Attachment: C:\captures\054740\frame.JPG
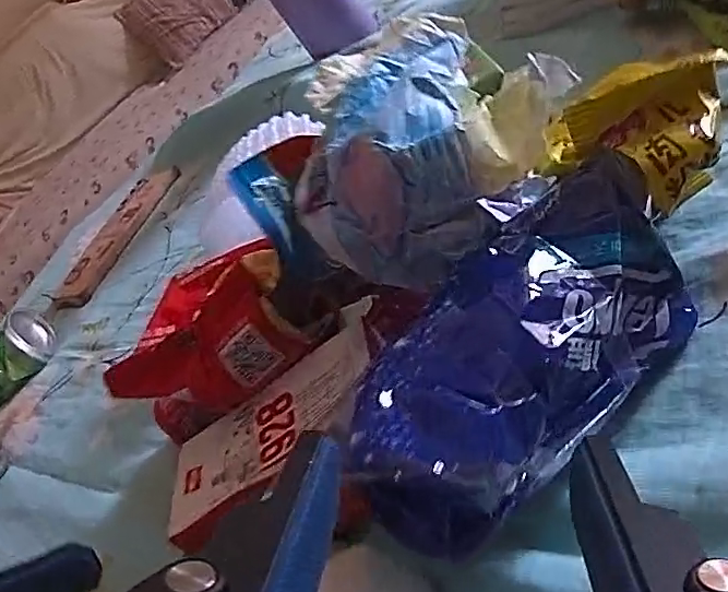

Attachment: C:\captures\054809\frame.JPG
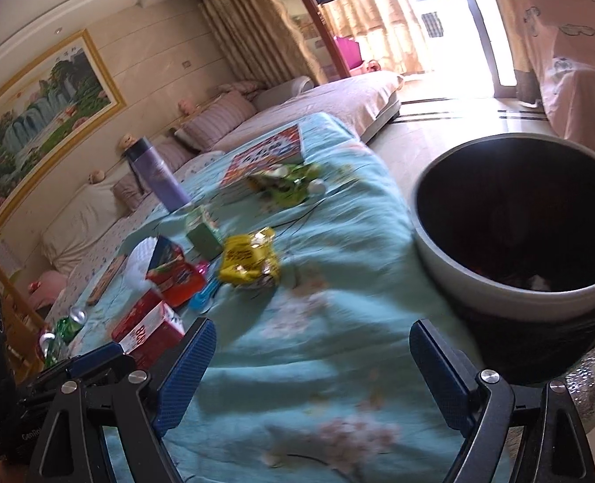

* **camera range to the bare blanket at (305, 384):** 15.6 cm
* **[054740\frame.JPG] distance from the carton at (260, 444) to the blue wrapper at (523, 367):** 9.9 cm
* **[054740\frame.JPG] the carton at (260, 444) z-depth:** 20.9 cm
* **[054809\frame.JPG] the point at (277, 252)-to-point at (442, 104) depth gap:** 145.6 cm
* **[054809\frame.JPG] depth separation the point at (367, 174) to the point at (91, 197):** 144.1 cm
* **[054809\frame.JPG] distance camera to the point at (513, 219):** 23.6 cm
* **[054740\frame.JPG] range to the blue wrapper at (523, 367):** 14.5 cm
